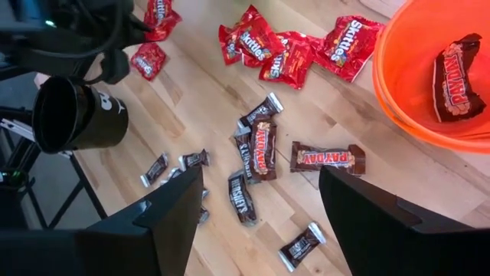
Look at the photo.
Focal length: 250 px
end-effector offset to the bar (cm; positive means right and up and forward): [21.2, 2.2, 17.1]
